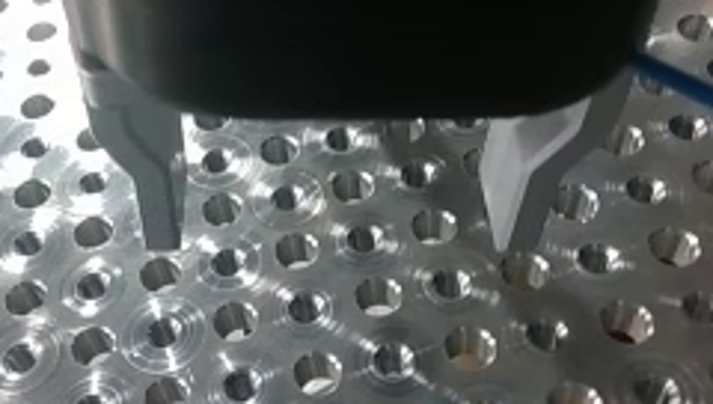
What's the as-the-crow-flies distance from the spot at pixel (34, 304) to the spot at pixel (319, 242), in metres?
0.062 m
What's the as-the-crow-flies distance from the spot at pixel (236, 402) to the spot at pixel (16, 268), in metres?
0.059 m
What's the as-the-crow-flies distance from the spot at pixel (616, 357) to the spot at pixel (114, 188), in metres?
0.109 m
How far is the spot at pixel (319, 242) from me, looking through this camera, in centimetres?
18.5 cm
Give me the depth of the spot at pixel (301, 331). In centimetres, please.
17.3 cm
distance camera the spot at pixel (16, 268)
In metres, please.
0.186 m
